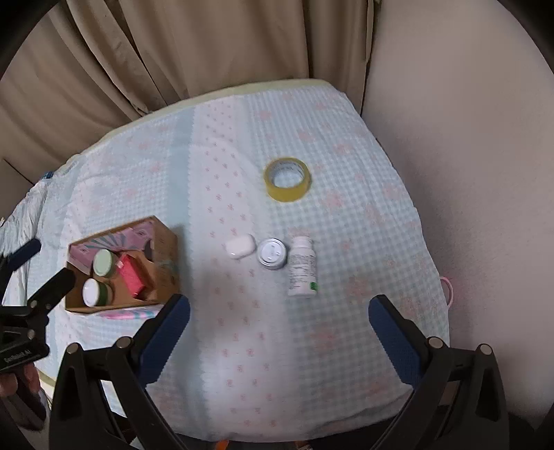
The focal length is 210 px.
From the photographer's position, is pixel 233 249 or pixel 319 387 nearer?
pixel 319 387

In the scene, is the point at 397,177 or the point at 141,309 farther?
the point at 397,177

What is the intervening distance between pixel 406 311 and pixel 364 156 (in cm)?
36.9

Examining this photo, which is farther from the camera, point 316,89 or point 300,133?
point 316,89

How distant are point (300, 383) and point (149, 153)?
0.71m

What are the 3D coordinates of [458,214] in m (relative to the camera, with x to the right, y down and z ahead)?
(0.481, -0.056, 0.407)

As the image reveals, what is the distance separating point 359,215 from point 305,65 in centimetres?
67.9

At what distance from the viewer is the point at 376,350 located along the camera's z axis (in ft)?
0.96

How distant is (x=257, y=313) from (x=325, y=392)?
0.610ft

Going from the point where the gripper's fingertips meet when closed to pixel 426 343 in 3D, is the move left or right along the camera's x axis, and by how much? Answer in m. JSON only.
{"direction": "right", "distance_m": 0.057}

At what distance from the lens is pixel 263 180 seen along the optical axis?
1.519 ft

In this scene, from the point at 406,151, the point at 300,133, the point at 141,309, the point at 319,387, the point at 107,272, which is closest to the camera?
the point at 319,387

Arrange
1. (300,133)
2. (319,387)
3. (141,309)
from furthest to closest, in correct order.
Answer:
(300,133) > (141,309) > (319,387)

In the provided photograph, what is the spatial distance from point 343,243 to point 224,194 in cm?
27.4

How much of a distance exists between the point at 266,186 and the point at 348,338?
13.18 inches

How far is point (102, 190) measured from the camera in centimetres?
51.0

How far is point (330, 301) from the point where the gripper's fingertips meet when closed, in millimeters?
244

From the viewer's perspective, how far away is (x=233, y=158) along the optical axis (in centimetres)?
49.6

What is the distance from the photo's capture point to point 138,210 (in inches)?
18.13

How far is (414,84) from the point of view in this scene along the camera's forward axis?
16.78 inches

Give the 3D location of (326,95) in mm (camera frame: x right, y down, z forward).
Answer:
(166, -474, 590)

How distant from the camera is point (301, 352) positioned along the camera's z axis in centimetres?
31.1

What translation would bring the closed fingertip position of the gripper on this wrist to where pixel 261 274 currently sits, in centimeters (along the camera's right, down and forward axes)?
(-3.0, 3.4, 24.8)

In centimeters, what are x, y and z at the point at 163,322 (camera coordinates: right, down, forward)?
(-4.9, 3.7, 7.7)

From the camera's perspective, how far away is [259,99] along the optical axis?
592mm

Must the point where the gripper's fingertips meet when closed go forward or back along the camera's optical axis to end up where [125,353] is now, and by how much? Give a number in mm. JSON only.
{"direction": "back", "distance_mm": 75}

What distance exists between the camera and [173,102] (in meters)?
0.74
